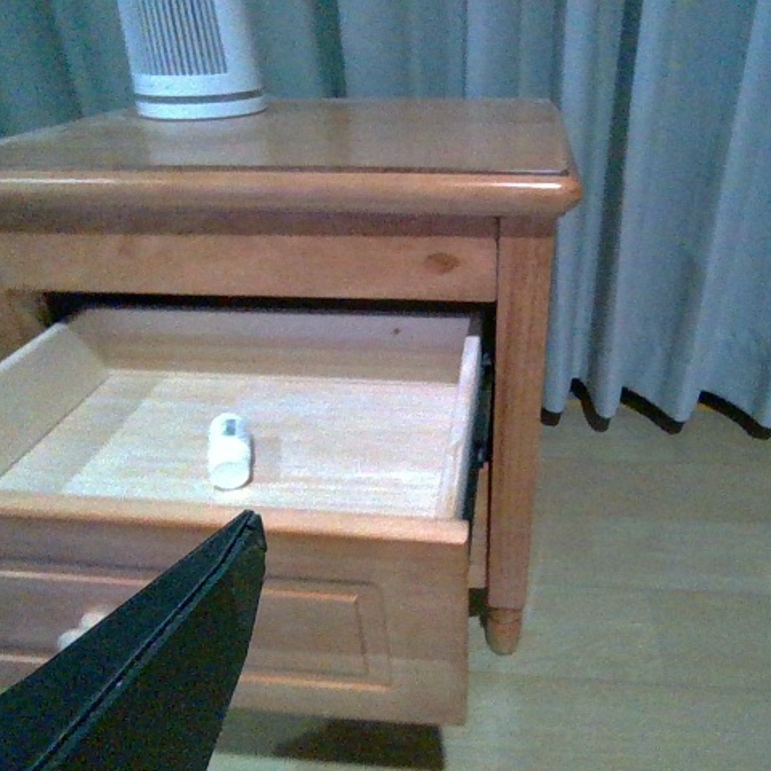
Give the lateral move that would center the gripper on the bottle at pixel (232, 450).
[1] 6in right
[2] 6in left
=> 2
in gripper-cam coordinates, is the drawer at pixel (357, 595) an up move or a down move?
[1] down
[2] up
=> 1
How far must you still advance to be level with the drawer at pixel (357, 595)?
[1] 22in
[2] 5in
[3] 14in
[4] 9in
=> 2
